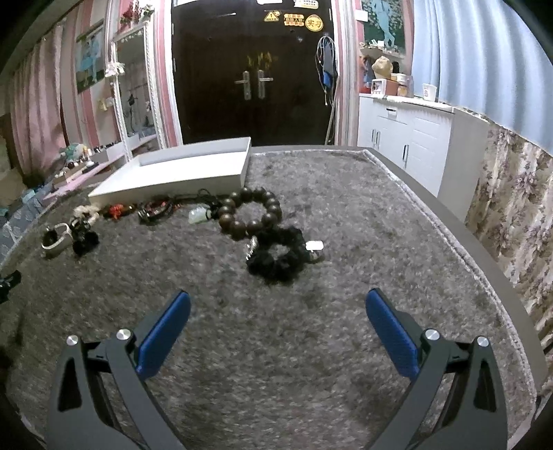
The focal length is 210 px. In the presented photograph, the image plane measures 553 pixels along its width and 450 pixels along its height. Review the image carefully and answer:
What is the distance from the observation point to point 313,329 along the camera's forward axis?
143 millimetres

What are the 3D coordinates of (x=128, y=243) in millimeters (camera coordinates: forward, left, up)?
(233, 199, -21)

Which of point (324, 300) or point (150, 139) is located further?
point (150, 139)

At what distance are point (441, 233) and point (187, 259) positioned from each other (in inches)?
12.26

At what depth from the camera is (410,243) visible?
212 millimetres

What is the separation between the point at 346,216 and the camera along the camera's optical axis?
26.1 cm

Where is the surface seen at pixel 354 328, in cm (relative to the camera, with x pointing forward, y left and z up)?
(14.1, -5.9, -7.6)

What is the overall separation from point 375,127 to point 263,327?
1447 millimetres

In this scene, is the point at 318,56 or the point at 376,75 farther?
the point at 318,56

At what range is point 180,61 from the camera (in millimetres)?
1311

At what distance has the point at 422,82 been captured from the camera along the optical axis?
3.432 ft

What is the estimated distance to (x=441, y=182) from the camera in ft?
2.274

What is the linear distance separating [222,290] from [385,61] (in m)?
1.738

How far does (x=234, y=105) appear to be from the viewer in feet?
5.302

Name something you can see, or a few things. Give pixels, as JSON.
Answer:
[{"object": "wooden bead bracelet", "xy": [251, 213]}, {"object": "black scrunchie", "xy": [278, 258]}, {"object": "tray", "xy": [173, 180]}]

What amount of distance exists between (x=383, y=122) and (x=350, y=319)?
1.329m

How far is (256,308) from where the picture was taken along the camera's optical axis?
0.161 m

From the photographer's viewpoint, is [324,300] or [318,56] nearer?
[324,300]
